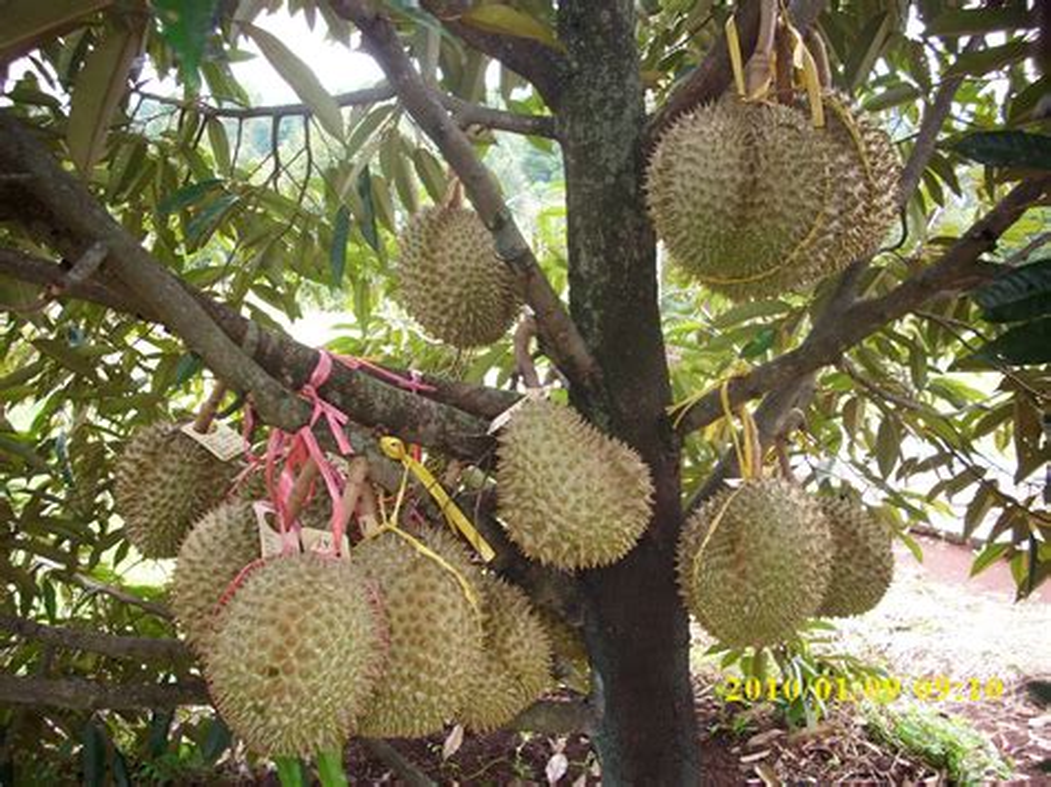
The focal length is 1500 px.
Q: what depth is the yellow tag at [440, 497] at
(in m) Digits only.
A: 1.66
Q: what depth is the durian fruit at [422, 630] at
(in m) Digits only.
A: 1.51
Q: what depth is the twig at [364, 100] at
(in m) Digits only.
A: 1.92
